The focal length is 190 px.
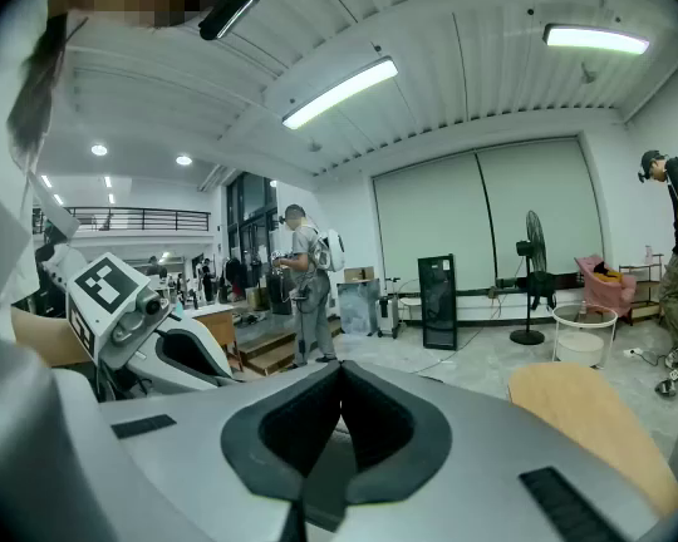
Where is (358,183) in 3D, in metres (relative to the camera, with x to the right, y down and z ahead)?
(0.345, -1.557, 3.173)

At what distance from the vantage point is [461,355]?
1.690m

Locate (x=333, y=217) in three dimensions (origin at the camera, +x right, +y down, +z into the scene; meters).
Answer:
(-0.108, -1.014, 3.505)

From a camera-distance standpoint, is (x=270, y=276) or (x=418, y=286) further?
(x=270, y=276)

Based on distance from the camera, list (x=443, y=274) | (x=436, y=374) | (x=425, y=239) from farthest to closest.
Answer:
(x=425, y=239) → (x=443, y=274) → (x=436, y=374)

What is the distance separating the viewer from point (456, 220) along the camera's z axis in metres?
2.545

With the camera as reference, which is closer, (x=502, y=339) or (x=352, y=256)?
(x=502, y=339)

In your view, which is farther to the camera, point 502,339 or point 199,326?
point 502,339

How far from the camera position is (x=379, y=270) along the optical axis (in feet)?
10.224

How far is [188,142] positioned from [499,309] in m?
4.583

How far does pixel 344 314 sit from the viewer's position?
287.8 centimetres

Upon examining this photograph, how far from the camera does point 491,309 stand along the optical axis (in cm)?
215.6

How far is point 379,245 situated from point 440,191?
1.327 m

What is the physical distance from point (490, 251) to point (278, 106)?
332.8 cm

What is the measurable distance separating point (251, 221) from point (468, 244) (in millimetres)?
5628

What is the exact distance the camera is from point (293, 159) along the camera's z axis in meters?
2.918

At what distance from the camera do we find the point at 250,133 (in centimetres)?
203.9

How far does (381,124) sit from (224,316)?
10.367 ft

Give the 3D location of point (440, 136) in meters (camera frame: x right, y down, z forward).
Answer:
(1.516, -2.032, 2.270)

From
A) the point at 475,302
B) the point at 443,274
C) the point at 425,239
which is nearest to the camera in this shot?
the point at 443,274

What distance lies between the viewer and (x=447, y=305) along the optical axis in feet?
6.105

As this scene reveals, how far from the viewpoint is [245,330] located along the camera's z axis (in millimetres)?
2615

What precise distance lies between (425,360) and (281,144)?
339.1 centimetres
